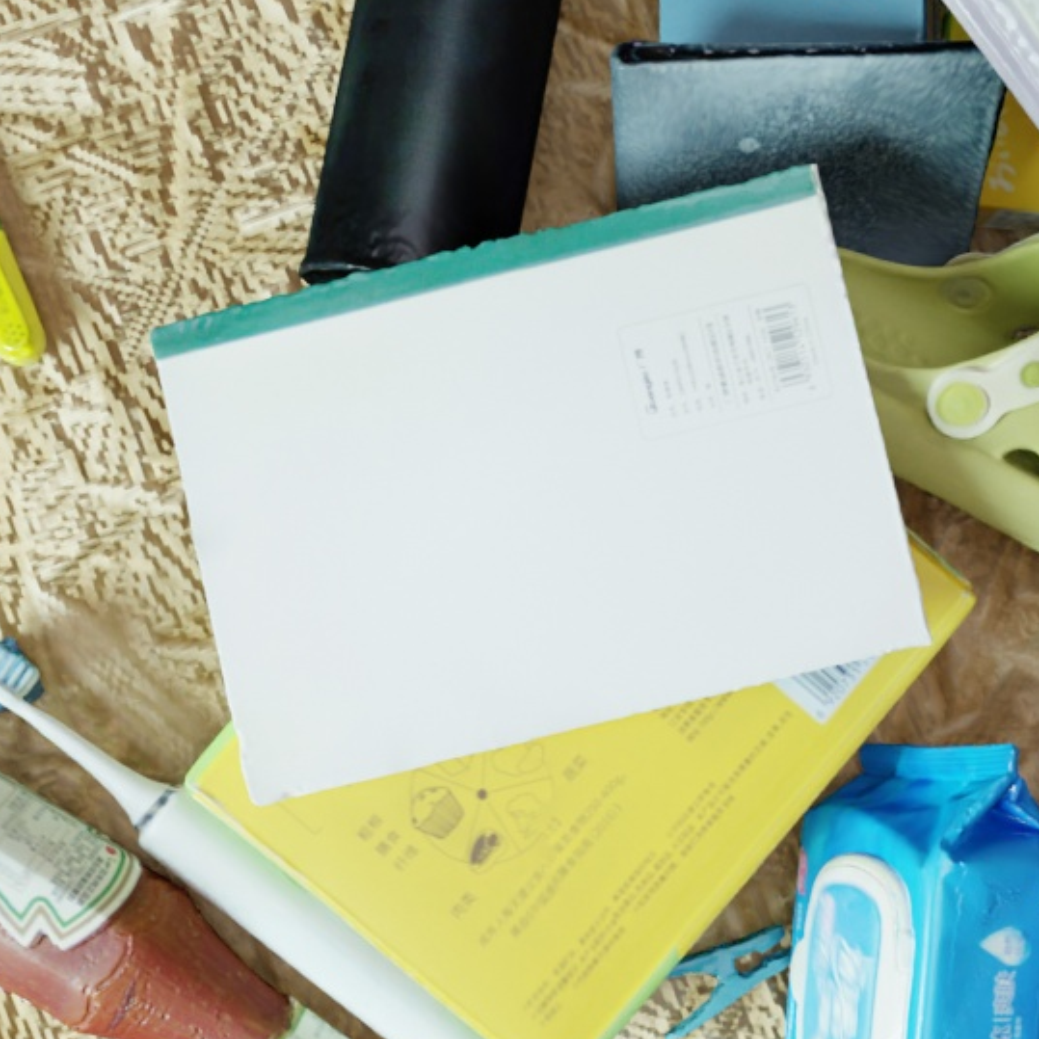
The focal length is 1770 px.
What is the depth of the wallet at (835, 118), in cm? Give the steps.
Opposite edges: (613, 153), (990, 153)
Actual size ~ 12.1 cm
Size in the image = 990 - 613 = 377 px
Distance from the camera = focal length * actual size / size in the image = 1770 * 12.1 / 377 = 56.8 cm
